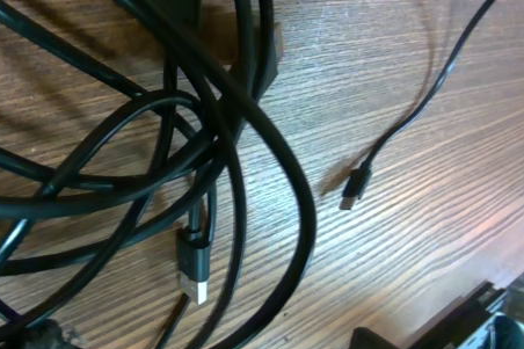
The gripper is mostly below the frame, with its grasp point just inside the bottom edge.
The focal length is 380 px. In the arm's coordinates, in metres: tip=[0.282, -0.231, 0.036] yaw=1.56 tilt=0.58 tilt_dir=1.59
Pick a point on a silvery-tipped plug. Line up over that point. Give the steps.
Silvery-tipped plug: at (195, 269)
Where the gripper would land: (130, 252)
Offset right in the image ≈ 0.021 m
Offset up in the image ≈ -0.009 m
Image right, in the arm's axes = (cos(yaw), sin(yaw)) = (cos(1.56), sin(1.56)) = (0.011, 1.000)
Image up, in the arm's axes = (-sin(yaw), cos(yaw)) = (-1.000, 0.011)
Move = offset right × image right + offset up × image up = 0.021 × (0.011, 1.000) + (-0.009) × (-1.000, 0.011) = (0.009, 0.021) m
Target = tip + move = (0.282, -0.231) + (0.009, 0.021) = (0.291, -0.210) m
Length of the move = √(0.009² + 0.021²) = 0.023 m
Already lined up (within 0.02 m)? 0.023 ≥ 0.02, so no
